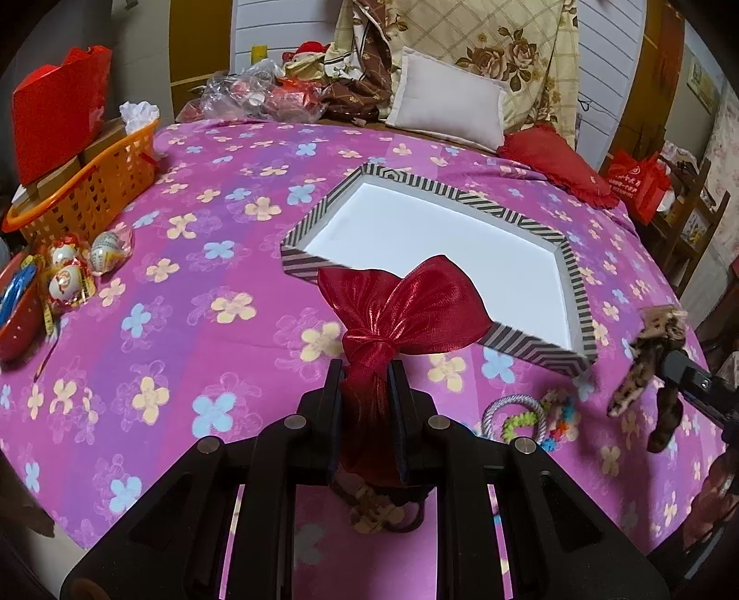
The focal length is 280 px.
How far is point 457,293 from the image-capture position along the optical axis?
4.88 inches

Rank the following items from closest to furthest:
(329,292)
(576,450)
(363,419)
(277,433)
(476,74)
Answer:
(277,433), (363,419), (329,292), (576,450), (476,74)

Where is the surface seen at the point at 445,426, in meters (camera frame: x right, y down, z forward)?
(0.023, 0.035, 0.073)

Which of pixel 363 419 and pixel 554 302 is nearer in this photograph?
pixel 363 419

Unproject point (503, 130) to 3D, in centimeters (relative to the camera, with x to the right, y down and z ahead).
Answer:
(51.4, -63.8, 82.9)

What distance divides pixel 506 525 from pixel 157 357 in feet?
0.863

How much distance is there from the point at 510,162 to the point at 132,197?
82.0cm

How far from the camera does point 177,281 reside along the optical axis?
0.252m

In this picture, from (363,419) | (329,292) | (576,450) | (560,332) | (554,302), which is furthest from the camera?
(554,302)

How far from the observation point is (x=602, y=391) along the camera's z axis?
0.730 feet

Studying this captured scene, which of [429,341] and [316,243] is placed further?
[316,243]

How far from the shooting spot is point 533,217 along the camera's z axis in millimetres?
442

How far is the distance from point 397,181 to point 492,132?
0.647 metres

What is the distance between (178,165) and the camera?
42.5 cm

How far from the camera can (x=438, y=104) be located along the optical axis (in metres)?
0.737

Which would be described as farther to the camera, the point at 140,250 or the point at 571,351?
the point at 140,250

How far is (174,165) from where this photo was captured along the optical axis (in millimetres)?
422

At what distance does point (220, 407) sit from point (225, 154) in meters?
0.491

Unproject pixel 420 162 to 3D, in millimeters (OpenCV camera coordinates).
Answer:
(105, -270, 498)

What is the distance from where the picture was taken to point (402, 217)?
361 mm

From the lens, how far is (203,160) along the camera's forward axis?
17.25 inches

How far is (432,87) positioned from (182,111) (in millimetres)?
848

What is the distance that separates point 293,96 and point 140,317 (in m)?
0.785
